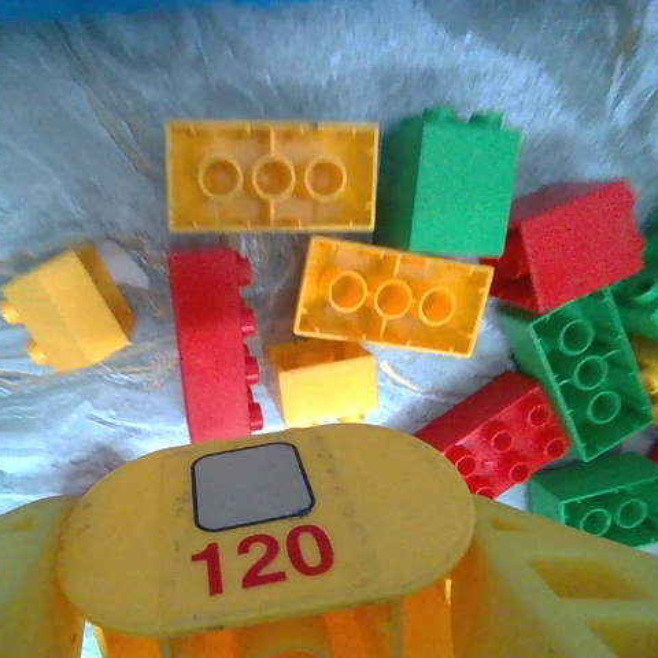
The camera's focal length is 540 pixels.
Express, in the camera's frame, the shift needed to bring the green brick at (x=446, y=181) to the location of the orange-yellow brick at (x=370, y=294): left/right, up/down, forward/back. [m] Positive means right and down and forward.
[-0.019, 0.033, 0.017]

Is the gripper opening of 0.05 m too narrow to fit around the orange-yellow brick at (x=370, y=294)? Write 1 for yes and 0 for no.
0

